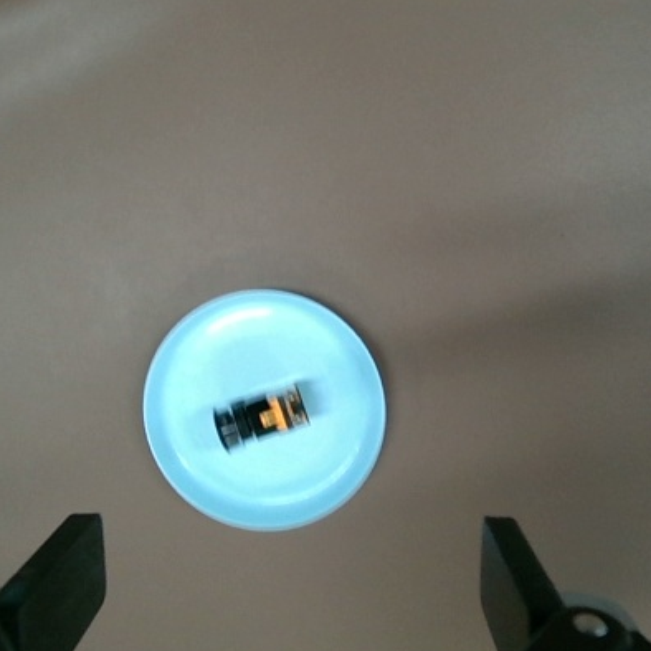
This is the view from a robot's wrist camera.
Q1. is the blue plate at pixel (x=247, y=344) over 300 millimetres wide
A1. no

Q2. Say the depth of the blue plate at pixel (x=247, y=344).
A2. 19.5 inches

